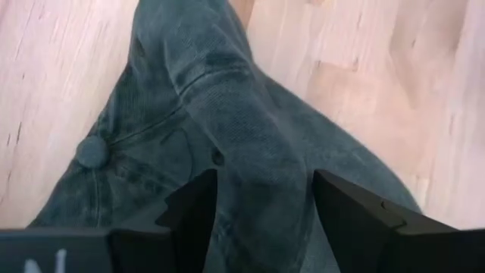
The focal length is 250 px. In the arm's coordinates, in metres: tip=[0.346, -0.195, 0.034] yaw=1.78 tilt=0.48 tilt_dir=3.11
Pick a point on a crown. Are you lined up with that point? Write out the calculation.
Crown: pixel (258, 152)
Spot straight below the gripper: (267, 181)
Error right in the picture ≈ -0.007 m
Error up in the picture ≈ 0.013 m
Picture right, in the arm's axes = (cos(yaw), sin(yaw)) = (cos(1.78), sin(1.78)) = (-0.208, 0.978)
Picture up, in the arm's axes = (-sin(yaw), cos(yaw)) = (-0.978, -0.208)
Move = error right × picture right + error up × picture up = -0.007 × (-0.208, 0.978) + 0.013 × (-0.978, -0.208) = (-0.011, -0.010) m
Target = tip + move = (0.346, -0.195) + (-0.011, -0.010) = (0.335, -0.205) m
Length of the move = √((-0.011)² + (-0.010)²) = 0.015 m
Lined up (within 0.02 m)? 0.015 < 0.02, so yes
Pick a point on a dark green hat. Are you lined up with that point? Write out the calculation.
Dark green hat: pixel (228, 99)
Spot straight below the gripper: (267, 181)
Error right in the picture ≈ -0.019 m
Error up in the picture ≈ 0.033 m
Picture right, in the arm's axes = (cos(yaw), sin(yaw)) = (cos(1.78), sin(1.78)) = (-0.208, 0.978)
Picture up, in the arm's axes = (-sin(yaw), cos(yaw)) = (-0.978, -0.208)
Move = error right × picture right + error up × picture up = -0.019 × (-0.208, 0.978) + 0.033 × (-0.978, -0.208) = (-0.028, -0.025) m
Target = tip + move = (0.346, -0.195) + (-0.028, -0.025) = (0.318, -0.220) m
Length of the move = √((-0.028)² + (-0.025)²) = 0.038 m
Lined up (within 0.02 m)? 0.038 ≥ 0.02, so no
